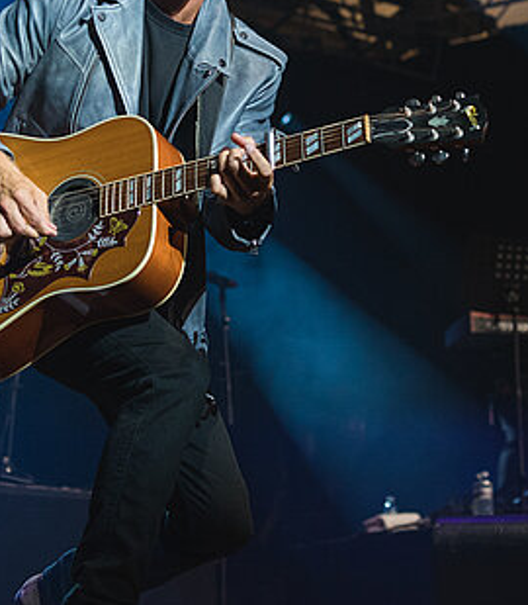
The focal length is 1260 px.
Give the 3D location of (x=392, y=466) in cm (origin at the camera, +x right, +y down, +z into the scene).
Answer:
(133, 169, 1334)

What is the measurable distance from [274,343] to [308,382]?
534 mm

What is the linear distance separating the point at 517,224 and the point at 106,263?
501 inches

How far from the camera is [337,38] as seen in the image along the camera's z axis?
14783mm

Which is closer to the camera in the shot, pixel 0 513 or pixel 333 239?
pixel 0 513

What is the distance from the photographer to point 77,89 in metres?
3.13

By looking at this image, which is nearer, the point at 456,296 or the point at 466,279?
the point at 466,279

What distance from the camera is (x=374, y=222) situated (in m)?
15.3

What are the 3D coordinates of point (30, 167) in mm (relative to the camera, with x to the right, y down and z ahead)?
(-572, -330, 3085)

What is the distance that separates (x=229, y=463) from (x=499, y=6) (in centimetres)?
1229

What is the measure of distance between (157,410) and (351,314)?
11.8 metres

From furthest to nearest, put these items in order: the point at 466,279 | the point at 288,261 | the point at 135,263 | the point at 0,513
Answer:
the point at 288,261
the point at 466,279
the point at 0,513
the point at 135,263

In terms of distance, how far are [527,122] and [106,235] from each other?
42.1 ft

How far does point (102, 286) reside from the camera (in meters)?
2.74

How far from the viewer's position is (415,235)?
15441mm

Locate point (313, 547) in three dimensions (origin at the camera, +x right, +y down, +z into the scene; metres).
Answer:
(0.36, 1.73, 9.27)

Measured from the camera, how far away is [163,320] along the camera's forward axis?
2.93 m

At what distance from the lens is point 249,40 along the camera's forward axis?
3.27 metres

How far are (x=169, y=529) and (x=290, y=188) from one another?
11799mm

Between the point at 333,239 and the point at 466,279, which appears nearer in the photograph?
the point at 466,279

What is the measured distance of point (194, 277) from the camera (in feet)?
10.2

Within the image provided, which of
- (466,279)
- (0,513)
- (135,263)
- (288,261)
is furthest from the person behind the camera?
(288,261)

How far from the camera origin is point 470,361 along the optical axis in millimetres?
9103
